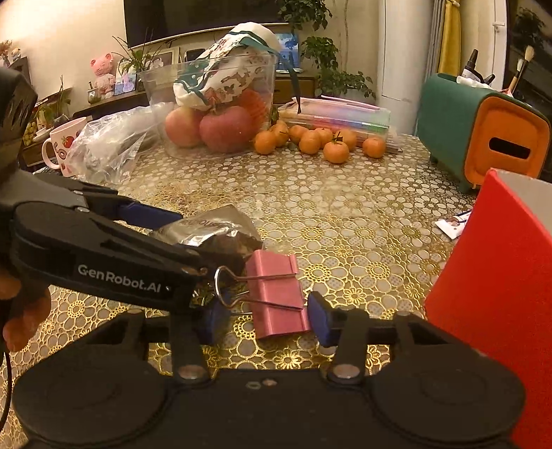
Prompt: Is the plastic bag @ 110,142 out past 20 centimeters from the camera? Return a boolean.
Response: True

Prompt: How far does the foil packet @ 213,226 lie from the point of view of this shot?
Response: 15.6 centimeters.

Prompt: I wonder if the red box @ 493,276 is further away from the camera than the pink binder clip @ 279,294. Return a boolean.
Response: False

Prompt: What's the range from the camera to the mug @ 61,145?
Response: 33.5 centimeters.

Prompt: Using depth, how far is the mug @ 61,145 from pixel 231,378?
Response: 50.2 centimeters.

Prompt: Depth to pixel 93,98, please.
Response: 145.4 centimeters.

